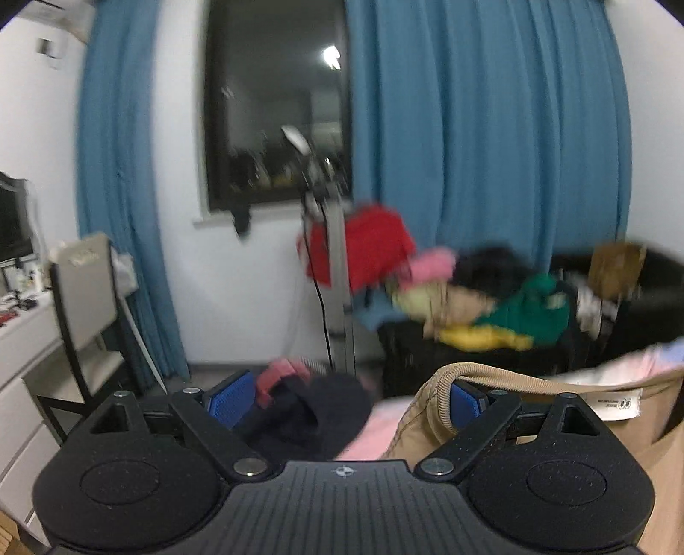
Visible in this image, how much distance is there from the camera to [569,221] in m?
1.289

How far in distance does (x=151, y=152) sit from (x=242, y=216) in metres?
0.626

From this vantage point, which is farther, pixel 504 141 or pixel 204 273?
pixel 204 273

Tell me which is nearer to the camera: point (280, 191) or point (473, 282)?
point (473, 282)

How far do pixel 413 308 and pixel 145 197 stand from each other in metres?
1.351

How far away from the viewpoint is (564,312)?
92.6 centimetres

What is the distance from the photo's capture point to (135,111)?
111.6 cm

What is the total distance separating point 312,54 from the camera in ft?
4.048

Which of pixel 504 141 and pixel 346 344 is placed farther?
pixel 504 141

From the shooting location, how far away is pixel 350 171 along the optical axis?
4.260ft

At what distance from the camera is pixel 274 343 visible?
1.608 m

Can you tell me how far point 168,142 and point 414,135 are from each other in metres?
1.166

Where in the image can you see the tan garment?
[414,435]

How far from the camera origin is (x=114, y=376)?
104.2cm

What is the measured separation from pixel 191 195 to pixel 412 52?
3.949 ft

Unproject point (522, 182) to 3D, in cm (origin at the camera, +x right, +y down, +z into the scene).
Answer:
(80.4, -52.4, 121.4)

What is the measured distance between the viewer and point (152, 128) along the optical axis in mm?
1216

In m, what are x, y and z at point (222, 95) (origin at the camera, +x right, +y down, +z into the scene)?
(-0.620, -1.026, 1.284)
